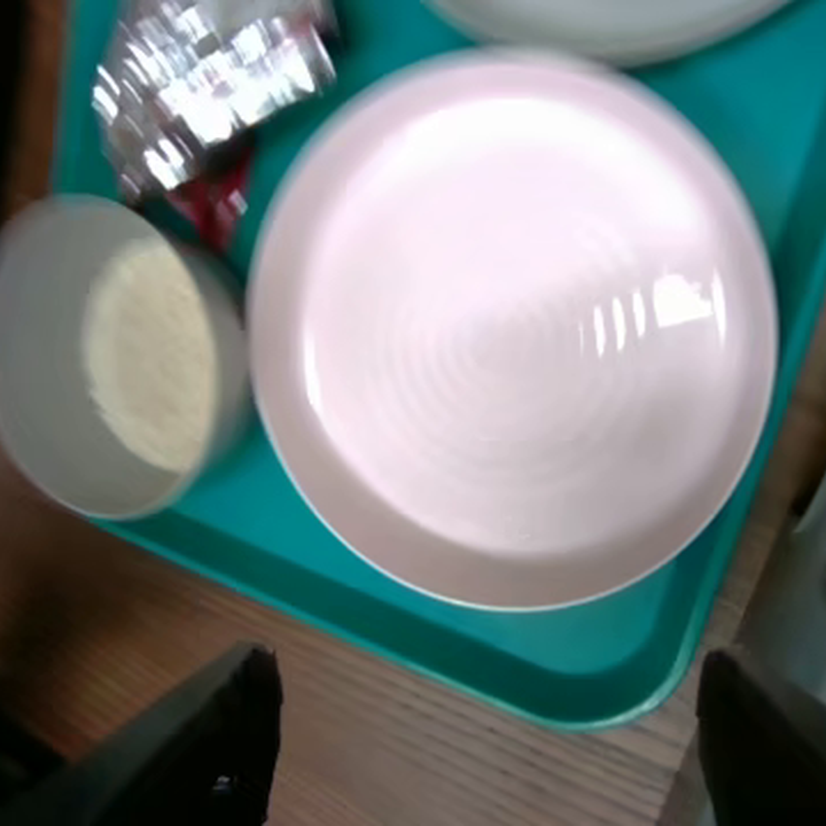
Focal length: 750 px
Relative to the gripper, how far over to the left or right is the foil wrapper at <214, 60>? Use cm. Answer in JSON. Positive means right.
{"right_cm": -9.7}
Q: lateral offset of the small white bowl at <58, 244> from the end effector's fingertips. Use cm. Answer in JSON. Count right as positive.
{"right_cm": -17.4}
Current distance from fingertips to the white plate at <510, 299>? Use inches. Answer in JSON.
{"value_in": 7.3}
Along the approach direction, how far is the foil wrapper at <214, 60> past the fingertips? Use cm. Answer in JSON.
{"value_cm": 21.6}
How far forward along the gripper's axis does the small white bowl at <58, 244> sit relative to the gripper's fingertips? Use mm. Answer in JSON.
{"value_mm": 226}
